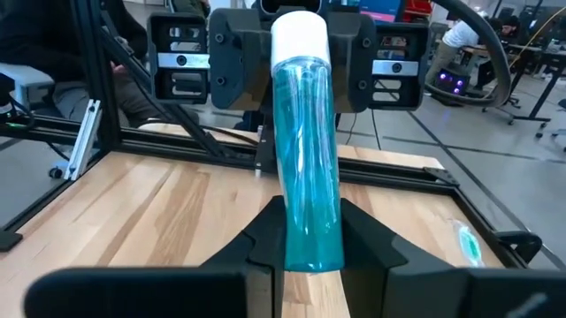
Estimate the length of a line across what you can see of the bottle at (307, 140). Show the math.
Actual size ≈ 2.1 cm
Edge pixels: (275, 143), (334, 139)
Apparent size = √((334 − 275)² + (143 − 139)²) = 59 px
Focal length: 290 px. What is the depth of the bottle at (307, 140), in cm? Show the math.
Depth = focal length × actual size / apparent size = 290 × 2.1 / 59 = 10.3 cm
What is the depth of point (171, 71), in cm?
18.9
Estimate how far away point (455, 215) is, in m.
0.56
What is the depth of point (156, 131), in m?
0.67
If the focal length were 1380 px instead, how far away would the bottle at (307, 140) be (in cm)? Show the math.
Depth = focal length × actual size / apparent size = 1380 × 2.1 / 59 = 49.1 cm
